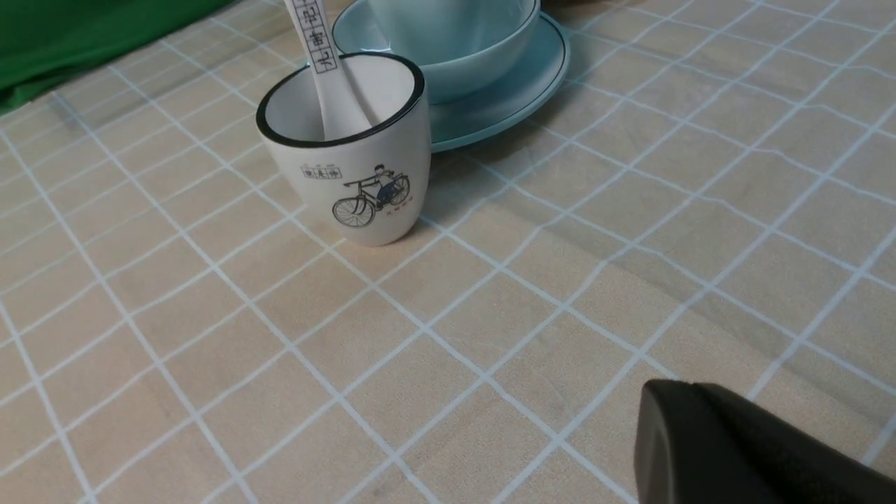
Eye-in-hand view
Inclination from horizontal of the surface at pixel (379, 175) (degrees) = 83°
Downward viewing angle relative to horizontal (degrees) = 44°
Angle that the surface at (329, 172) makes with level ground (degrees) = 85°
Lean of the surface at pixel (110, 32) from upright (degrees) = 15°
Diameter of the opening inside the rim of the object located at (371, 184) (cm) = 6.9 centimetres
